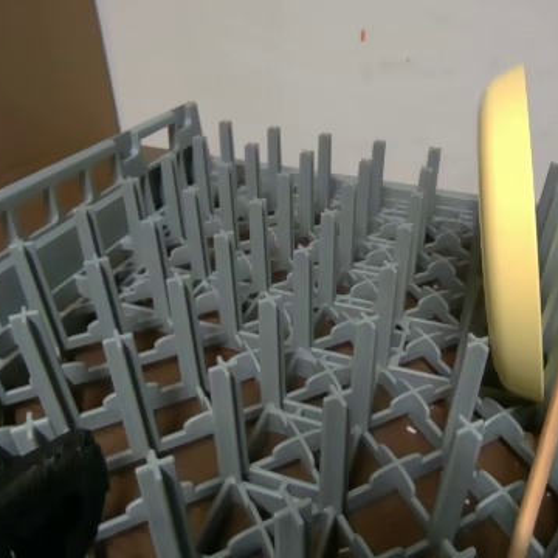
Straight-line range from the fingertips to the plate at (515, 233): 14 cm.
